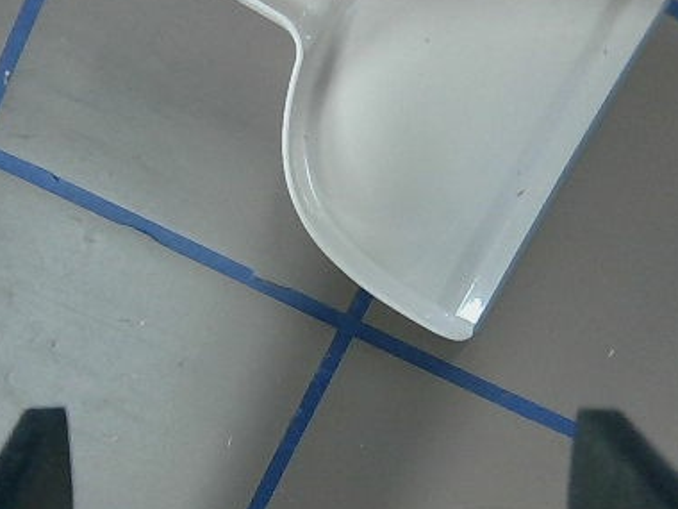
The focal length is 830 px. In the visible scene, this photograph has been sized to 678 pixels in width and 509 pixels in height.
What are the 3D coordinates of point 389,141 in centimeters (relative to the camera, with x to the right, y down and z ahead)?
(2.7, -6.1, 45.5)

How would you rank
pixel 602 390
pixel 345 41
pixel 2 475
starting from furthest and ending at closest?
1. pixel 602 390
2. pixel 345 41
3. pixel 2 475

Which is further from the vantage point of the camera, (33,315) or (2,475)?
(33,315)

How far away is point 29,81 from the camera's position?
0.446 meters

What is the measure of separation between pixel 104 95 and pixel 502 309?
0.255 m

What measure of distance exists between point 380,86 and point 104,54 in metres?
0.155

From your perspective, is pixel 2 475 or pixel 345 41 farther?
pixel 345 41

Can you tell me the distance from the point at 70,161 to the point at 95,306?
8.3 centimetres

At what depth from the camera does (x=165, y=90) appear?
0.454m

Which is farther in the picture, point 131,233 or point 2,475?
point 131,233

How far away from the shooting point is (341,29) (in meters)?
0.449

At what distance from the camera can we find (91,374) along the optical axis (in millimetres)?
460

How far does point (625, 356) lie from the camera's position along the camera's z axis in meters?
0.490

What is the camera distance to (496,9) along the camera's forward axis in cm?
45.6

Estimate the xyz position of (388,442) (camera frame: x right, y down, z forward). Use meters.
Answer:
(0.028, 0.107, 0.479)

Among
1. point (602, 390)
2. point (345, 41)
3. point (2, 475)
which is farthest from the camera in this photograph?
point (602, 390)

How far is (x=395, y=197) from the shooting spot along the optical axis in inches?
17.97

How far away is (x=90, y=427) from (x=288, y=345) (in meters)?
0.123

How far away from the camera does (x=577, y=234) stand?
482 mm

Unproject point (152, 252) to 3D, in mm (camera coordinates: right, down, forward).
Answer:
(-105, -1, 459)

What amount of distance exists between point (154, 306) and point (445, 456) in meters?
0.187

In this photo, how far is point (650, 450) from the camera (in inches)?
5.20

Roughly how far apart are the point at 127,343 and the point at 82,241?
6.3 cm
